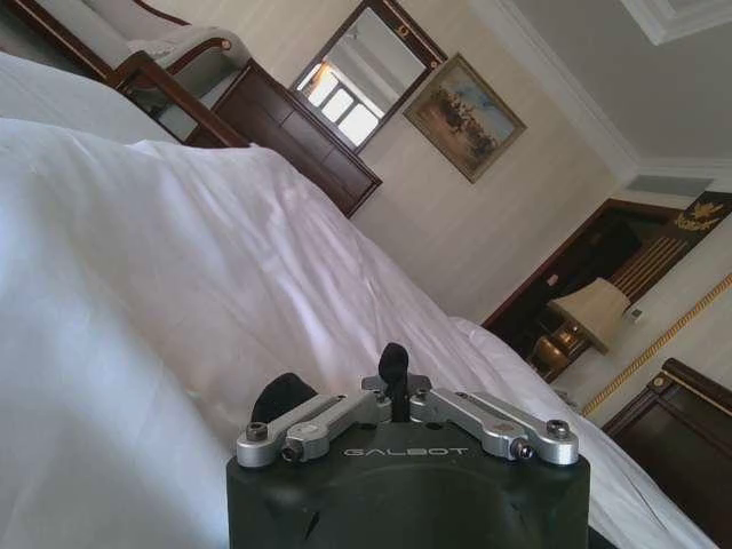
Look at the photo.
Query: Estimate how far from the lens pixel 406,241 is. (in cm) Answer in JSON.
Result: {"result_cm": 377}
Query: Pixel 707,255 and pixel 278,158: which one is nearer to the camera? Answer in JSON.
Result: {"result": "pixel 278,158"}
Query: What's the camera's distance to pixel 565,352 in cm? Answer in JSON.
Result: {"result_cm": 269}
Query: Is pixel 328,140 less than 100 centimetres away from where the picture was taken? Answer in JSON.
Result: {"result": false}
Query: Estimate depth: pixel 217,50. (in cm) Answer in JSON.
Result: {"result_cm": 265}
